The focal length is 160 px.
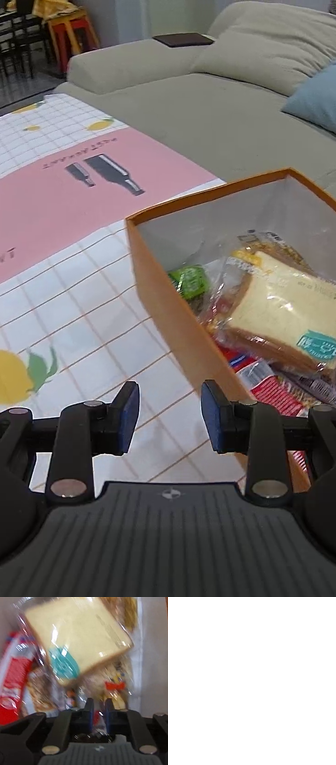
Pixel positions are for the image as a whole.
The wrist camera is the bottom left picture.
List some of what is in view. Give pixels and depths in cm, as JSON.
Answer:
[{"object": "red packet", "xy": [7, 677], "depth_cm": 19.4}, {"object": "bread", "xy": [80, 628], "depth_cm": 19.4}]

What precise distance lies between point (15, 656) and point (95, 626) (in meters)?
0.112

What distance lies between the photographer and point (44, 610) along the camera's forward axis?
196 mm

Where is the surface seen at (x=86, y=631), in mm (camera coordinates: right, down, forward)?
(3, -59, 194)

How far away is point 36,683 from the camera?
203 mm

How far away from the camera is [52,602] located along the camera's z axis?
199 millimetres

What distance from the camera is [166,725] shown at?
0.074m

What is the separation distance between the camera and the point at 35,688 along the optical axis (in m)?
0.200

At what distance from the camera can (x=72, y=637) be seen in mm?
192

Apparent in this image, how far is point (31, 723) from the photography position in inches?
3.22

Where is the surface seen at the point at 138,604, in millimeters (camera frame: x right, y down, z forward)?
(98, -138, 267)

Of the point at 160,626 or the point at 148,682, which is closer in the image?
the point at 160,626

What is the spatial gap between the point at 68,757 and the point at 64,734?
0.68 inches

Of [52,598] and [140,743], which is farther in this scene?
[52,598]

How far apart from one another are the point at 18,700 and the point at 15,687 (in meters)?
0.017

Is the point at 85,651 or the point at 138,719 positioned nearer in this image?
the point at 138,719

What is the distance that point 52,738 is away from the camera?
0.069m
